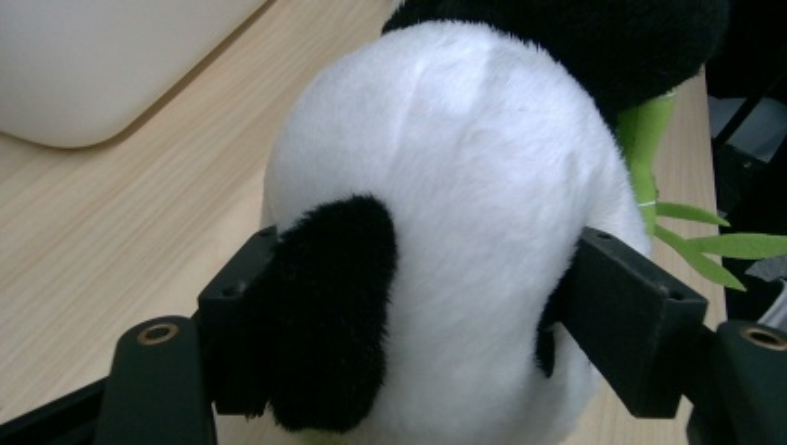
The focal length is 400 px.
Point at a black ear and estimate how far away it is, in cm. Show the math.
Pixel: (316, 306)
Edge pixels: (246, 304), (384, 319)
Size in pixels = √((384 - 246)² + (319 - 304)²) = 139 px
Real size ≈ 2.3 cm
Depth = focal length × real size / size in pixels = 400 × 2.3 / 139 = 6.6 cm
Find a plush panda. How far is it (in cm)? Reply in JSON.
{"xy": [446, 169], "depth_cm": 6.9}
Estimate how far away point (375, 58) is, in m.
0.077
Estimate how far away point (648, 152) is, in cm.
12.5
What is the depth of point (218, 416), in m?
0.155
